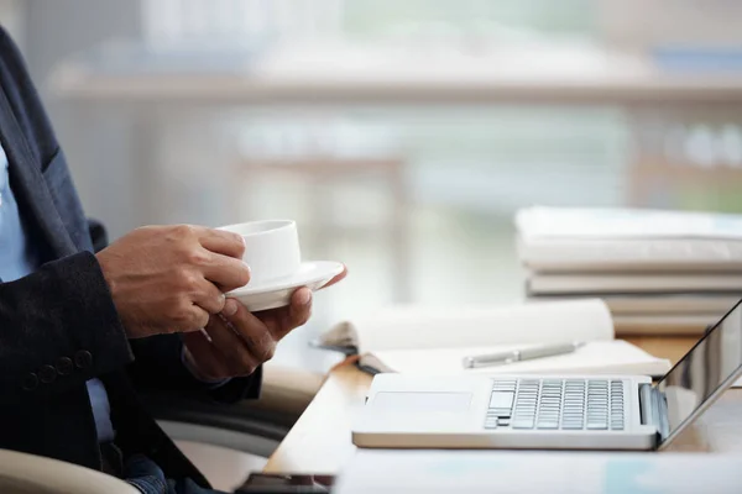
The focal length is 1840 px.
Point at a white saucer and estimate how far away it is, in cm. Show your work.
Position in the image: (286, 285)
Edge pixels: (230, 298), (341, 266)
Size in pixels = sqrt((341 - 230)^2 + (298 - 266)^2) = 116 px
True size ≈ 10.5 cm
Distance = focal length * true size / size in pixels = 1840 * 10.5 / 116 = 166.6 cm
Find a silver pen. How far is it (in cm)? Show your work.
Position in the image: (520, 355)
Edge pixels: (464, 363), (584, 343)
Size in pixels = sqrt((584 - 464)^2 + (363 - 343)^2) = 122 px
True size ≈ 11.9 cm
Distance = focal length * true size / size in pixels = 1840 * 11.9 / 122 = 179.5 cm
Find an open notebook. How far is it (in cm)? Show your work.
Position in the image: (491, 336)
Edge pixels: (320, 336), (669, 363)
Size in pixels = sqrt((669 - 320)^2 + (363 - 336)^2) = 350 px
True size ≈ 36.6 cm
Distance = focal length * true size / size in pixels = 1840 * 36.6 / 350 = 192.4 cm
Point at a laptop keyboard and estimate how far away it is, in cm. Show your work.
Position in the image: (557, 404)
Edge pixels: (490, 404), (622, 404)
Size in pixels = 622 - 490 = 132 px
True size ≈ 11.0 cm
Distance = focal length * true size / size in pixels = 1840 * 11.0 / 132 = 153.3 cm
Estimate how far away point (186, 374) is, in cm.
193.7
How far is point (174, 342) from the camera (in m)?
1.94
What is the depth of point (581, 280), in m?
2.08
